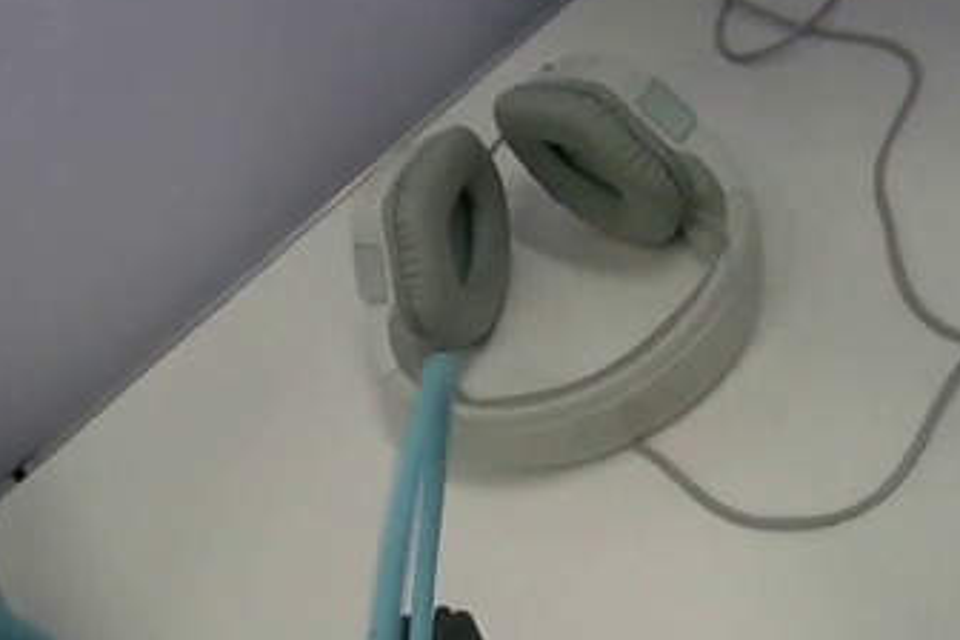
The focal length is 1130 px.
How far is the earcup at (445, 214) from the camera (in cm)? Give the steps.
Real size ≈ 10.3 cm
Endpoints: (435, 134), (462, 346)
Apparent size = √((462 − 435)² + (346 − 134)²) = 214 px
Depth = focal length × real size ÷ apparent size = 1130 × 10.3 ÷ 214 = 54.4 cm
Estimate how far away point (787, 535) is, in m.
0.425
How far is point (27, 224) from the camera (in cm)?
69.5
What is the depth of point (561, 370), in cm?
53.3
